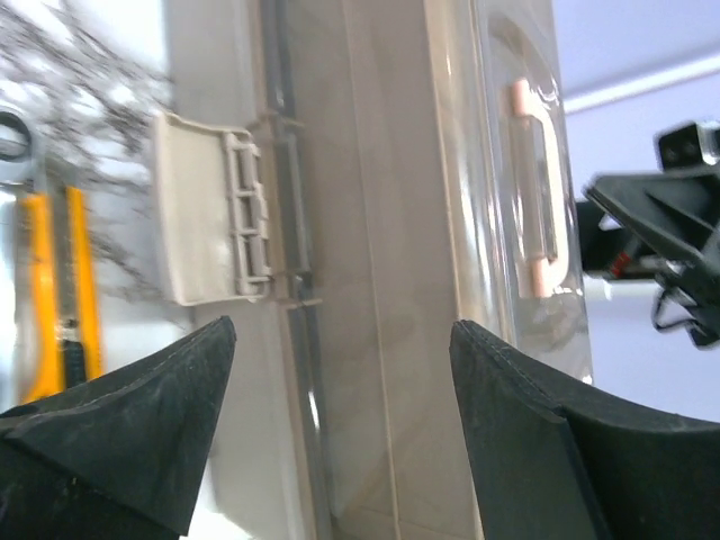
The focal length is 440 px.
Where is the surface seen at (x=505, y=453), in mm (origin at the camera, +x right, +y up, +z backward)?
(31, -39, -96)

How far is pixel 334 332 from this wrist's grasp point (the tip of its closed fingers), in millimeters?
79

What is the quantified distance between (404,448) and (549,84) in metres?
0.241

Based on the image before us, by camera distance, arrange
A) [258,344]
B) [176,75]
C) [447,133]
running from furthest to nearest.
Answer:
[176,75], [258,344], [447,133]

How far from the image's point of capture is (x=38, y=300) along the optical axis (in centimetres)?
22.7

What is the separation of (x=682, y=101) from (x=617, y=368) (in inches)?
18.70

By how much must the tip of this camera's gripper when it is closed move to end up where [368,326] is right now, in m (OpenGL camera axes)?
(0.009, -0.006, -0.067)

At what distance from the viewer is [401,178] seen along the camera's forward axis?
0.661ft

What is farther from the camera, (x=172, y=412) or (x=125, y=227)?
(x=125, y=227)

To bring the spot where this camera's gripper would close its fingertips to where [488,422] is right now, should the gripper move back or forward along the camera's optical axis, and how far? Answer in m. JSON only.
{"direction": "back", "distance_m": 0.042}

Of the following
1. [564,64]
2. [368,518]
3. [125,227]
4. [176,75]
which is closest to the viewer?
[368,518]

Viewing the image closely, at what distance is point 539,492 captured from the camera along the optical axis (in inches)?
3.06

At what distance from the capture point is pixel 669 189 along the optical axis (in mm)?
282

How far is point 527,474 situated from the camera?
84mm

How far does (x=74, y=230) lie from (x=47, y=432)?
220 mm

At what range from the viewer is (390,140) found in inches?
8.00

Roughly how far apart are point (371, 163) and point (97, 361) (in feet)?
0.610

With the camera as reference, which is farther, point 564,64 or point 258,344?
point 564,64

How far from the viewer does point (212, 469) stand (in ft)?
0.996

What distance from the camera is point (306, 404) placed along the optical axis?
0.773ft

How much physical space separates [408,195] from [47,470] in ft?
0.545

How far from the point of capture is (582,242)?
37.4 centimetres

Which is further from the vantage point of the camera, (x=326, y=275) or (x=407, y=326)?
(x=326, y=275)

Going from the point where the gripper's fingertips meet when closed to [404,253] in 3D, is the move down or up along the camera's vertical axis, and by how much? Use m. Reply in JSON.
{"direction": "up", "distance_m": 0.029}

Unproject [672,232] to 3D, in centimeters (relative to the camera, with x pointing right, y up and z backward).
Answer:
(19.7, 2.7, -27.7)

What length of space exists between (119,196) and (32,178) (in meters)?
0.046

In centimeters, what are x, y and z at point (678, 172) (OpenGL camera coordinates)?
(20.8, 6.7, -28.6)
